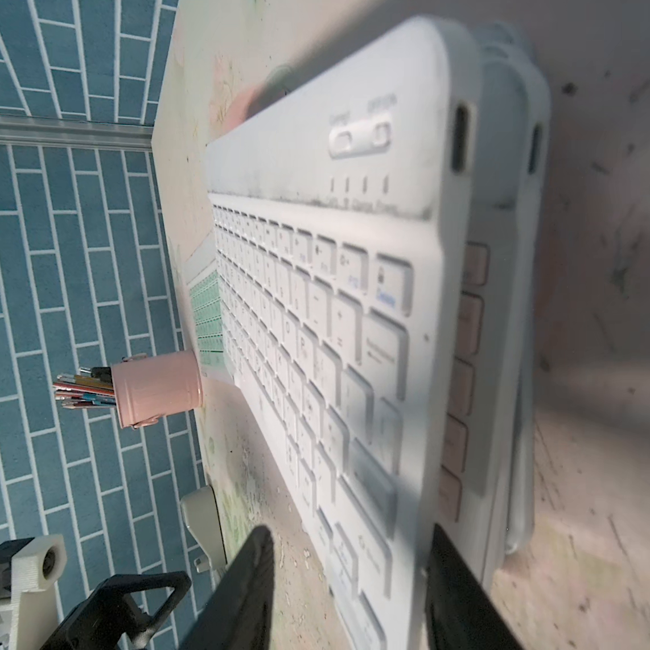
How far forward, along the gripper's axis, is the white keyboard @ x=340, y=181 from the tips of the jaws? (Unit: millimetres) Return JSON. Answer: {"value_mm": 29}
